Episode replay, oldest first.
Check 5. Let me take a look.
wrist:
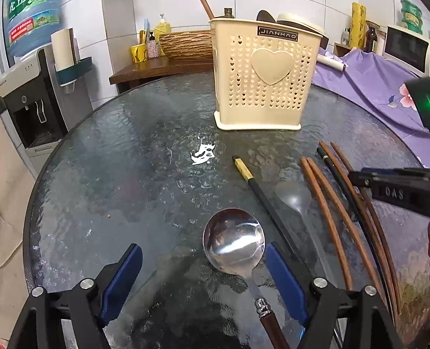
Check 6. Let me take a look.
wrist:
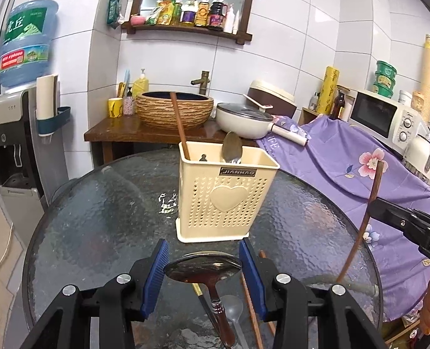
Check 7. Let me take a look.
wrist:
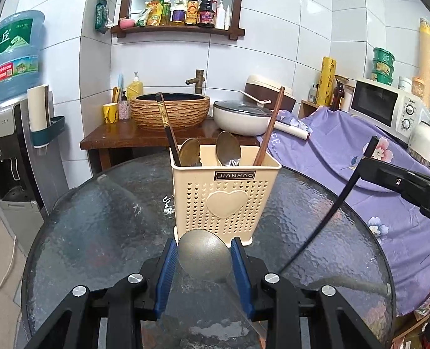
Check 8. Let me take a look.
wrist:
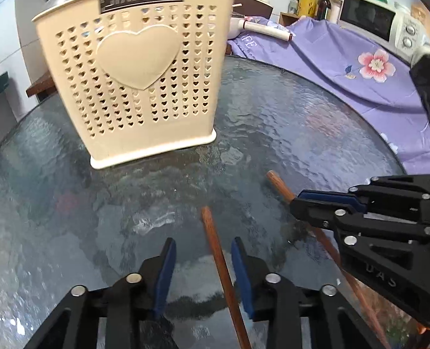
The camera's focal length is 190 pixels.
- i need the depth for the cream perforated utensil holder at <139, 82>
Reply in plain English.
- Roughly 4.8 inches from the viewpoint.
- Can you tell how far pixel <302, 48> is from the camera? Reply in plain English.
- Its depth is about 22.1 inches.
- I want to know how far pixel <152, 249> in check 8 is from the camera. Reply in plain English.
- The camera is 4.8 inches from pixel <152, 249> in check 8.
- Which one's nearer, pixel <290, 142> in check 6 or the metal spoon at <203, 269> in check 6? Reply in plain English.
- Pretty sure it's the metal spoon at <203, 269> in check 6.
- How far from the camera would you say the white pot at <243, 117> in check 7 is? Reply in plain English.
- Looks like 30.8 inches.
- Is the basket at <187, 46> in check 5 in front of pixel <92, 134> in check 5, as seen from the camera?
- No.
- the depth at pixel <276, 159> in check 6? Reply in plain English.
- Roughly 34.1 inches from the viewpoint.
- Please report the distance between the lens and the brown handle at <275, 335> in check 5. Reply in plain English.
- 3.4 inches, roughly.
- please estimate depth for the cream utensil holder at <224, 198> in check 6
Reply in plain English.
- I'd estimate 11.1 inches.
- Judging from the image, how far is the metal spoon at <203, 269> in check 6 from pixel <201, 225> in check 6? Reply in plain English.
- About 8.1 inches.
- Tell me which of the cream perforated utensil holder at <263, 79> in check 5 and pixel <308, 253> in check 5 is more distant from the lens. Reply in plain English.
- It's the cream perforated utensil holder at <263, 79> in check 5.
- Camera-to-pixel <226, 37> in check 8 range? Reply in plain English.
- Maybe 4.8 inches.
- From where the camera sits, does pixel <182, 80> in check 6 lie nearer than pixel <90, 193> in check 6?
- No.
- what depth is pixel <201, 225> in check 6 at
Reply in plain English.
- Maybe 12.1 inches.
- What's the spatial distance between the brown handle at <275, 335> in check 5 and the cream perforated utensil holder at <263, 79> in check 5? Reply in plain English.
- About 10.3 inches.
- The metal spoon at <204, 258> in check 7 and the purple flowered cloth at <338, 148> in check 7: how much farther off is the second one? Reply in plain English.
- About 27.0 inches further away.
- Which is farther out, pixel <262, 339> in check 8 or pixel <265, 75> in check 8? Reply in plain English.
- It's pixel <265, 75> in check 8.
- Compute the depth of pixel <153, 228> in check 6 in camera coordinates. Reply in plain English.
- I'd say 13.1 inches.
